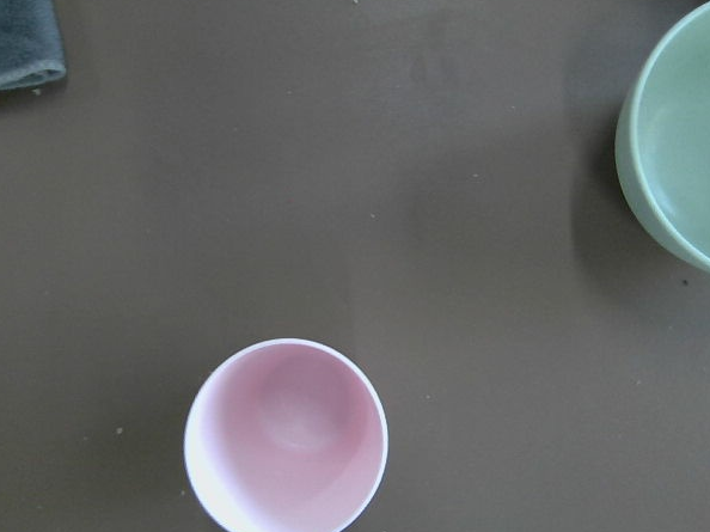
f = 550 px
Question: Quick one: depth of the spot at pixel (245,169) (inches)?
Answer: About 11.7 inches

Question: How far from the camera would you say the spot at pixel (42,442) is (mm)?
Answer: About 290 millimeters

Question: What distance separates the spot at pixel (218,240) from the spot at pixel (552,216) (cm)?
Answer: About 17.9 centimeters

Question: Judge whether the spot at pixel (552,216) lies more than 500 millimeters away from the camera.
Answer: No

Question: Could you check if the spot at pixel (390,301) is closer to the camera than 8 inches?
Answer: No

